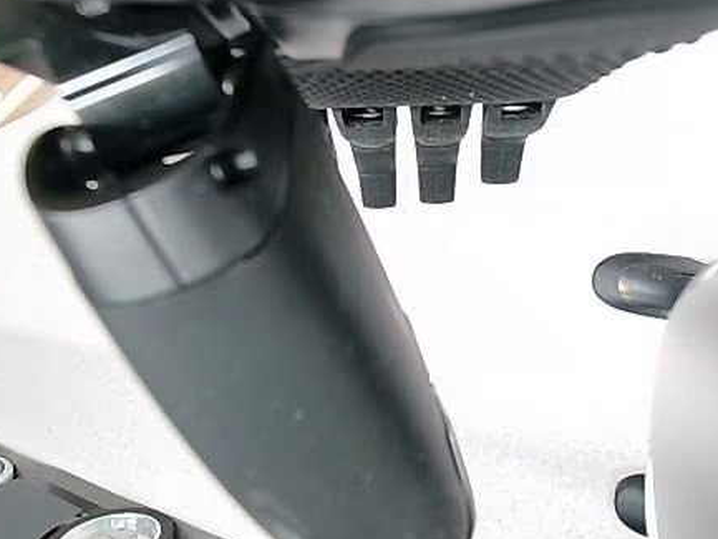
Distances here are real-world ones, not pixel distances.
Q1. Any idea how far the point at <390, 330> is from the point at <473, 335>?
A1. ~0.545 metres

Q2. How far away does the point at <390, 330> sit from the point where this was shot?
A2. ~0.081 metres

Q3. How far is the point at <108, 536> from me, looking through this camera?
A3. ~0.804 metres

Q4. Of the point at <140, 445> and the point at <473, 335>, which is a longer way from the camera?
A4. the point at <140, 445>

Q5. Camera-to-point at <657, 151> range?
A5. ~0.515 metres

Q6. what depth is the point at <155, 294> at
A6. ~0.063 metres

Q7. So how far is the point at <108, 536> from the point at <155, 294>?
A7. ~0.924 metres

